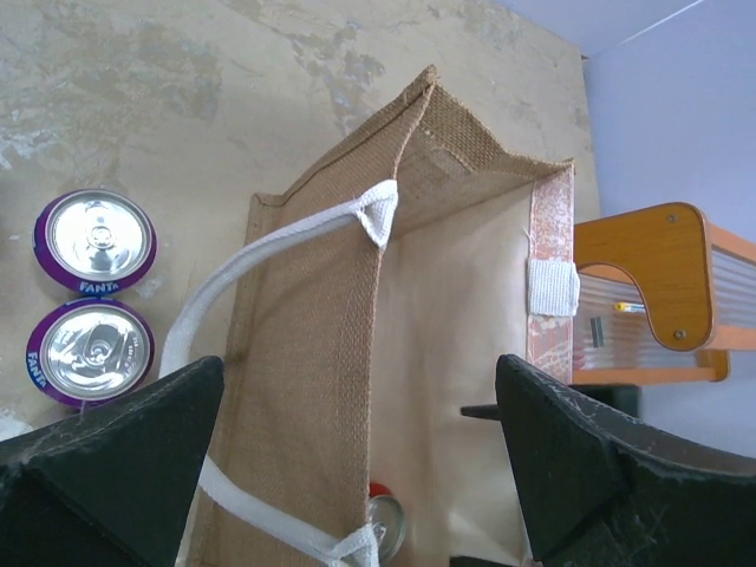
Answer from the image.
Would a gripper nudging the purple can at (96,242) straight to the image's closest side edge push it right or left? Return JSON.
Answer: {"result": "left"}
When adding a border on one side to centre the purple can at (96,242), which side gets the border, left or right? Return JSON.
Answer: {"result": "left"}
